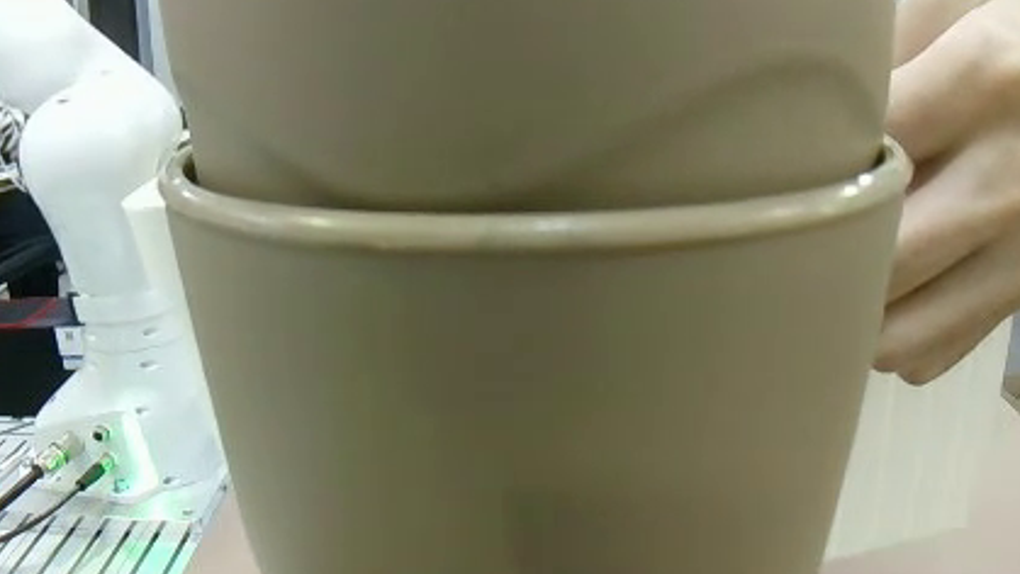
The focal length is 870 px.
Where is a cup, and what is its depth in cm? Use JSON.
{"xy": [536, 446], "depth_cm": 7.0}
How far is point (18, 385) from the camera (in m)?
2.252
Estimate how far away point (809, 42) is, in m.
0.062
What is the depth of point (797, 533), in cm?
8.4
